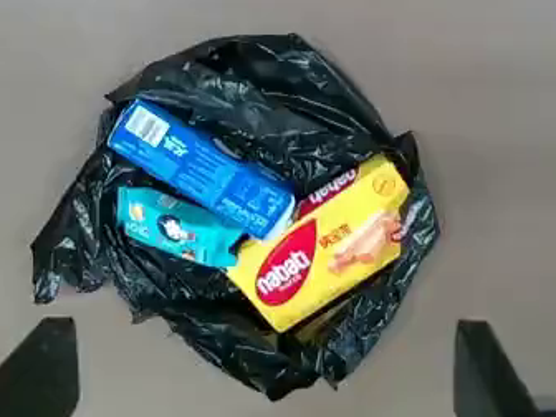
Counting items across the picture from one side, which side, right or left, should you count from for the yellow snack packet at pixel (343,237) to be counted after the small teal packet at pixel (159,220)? left
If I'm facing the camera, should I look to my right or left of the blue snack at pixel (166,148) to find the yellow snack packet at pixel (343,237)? left
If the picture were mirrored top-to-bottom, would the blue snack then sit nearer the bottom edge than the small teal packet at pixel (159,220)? yes
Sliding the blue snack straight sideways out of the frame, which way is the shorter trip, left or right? left
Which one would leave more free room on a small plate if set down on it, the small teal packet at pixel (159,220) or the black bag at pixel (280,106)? the small teal packet
